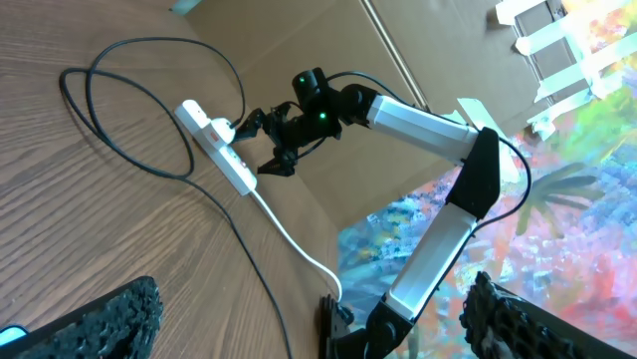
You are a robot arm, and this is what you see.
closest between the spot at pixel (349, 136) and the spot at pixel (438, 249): spot at pixel (438, 249)
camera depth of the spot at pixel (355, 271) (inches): 46.5
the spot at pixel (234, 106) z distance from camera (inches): 34.4
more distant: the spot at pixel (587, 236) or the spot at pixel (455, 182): spot at pixel (587, 236)
